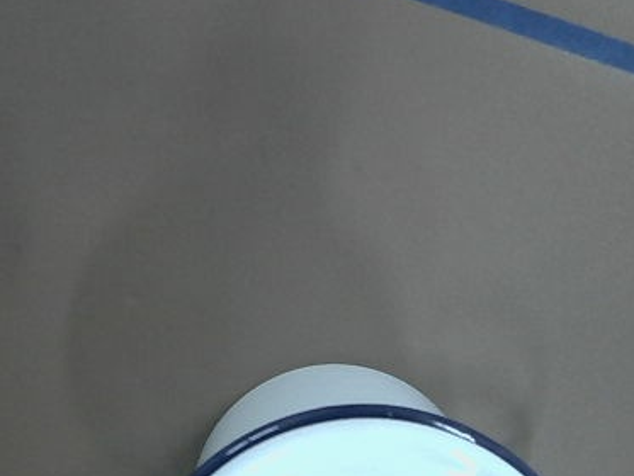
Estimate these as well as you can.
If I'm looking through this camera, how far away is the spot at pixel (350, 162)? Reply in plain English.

Close to 0.270 metres.

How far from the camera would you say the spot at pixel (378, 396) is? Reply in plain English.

Maybe 0.251 metres.

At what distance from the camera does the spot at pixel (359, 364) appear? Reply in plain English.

It's 0.271 metres away.

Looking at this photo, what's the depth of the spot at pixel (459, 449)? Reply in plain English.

0.177 metres from the camera.

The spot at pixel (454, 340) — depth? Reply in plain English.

Its depth is about 0.272 metres.

